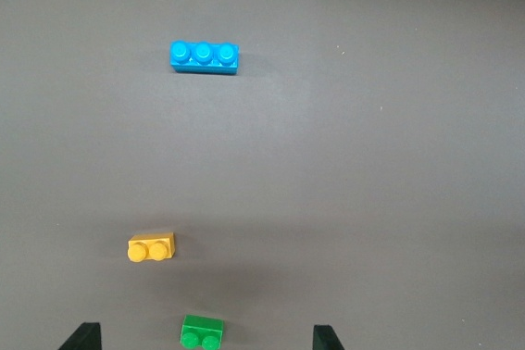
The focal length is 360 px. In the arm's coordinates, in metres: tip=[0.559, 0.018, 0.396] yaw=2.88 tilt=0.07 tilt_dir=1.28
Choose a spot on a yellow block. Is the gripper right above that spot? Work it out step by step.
Yellow block: at (145, 247)
Going straight down, the gripper lands at: (225, 196)
Error right in the picture ≈ -0.118 m
Error up in the picture ≈ -0.066 m
Picture right, in the arm's axes = (cos(yaw), sin(yaw)) = (cos(2.88), sin(2.88)) = (-0.966, 0.259)
Picture up, in the arm's axes = (-sin(yaw), cos(yaw)) = (-0.259, -0.966)
Move = error right × picture right + error up × picture up = -0.118 × (-0.966, 0.259) + (-0.066) × (-0.259, -0.966) = (0.131, 0.033) m
Target = tip + move = (0.559, 0.018) + (0.131, 0.033) = (0.690, 0.051) m
Length of the move = √(0.131² + 0.033²) = 0.135 m
Lined up (within 0.02 m)? 0.135 ≥ 0.02, so no
